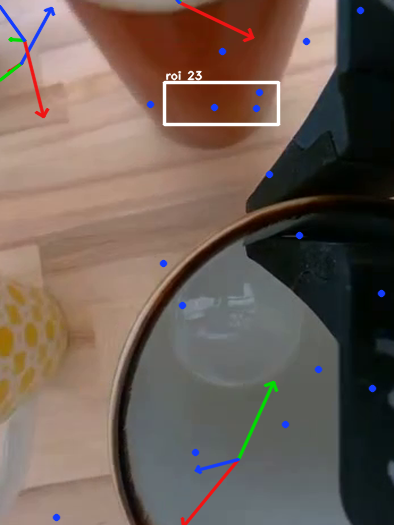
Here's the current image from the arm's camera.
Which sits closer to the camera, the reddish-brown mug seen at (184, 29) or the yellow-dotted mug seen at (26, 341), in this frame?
reddish-brown mug
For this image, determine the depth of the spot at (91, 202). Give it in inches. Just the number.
8.5
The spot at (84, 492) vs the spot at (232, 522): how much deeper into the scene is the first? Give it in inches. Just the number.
3.9
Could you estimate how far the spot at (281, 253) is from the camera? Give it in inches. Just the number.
3.2
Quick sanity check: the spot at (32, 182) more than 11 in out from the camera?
no
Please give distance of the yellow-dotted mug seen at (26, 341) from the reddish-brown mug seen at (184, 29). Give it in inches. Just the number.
5.1
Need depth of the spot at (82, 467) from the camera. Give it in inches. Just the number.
8.0
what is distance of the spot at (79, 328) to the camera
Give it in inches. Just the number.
8.3
